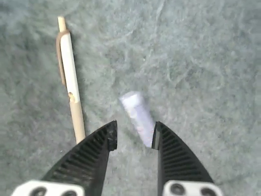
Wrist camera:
The point at <70, 167> or the small pale lavender tube at <136, 114>: which one is nearer the camera? Answer: the point at <70, 167>
Tell me if the point at <222, 121> is nearer to the camera than 10 centimeters. Reply YES or NO. Answer: NO
In this picture, how far from the camera is the pen at <69, 78>? Answer: about 17.9 centimeters
Is the point at <186, 28> further away from the camera than the point at <32, 131>? Reply YES or NO. Answer: NO
Give me the range from the camera to the point at <187, 92>. Answer: about 19.3 centimeters
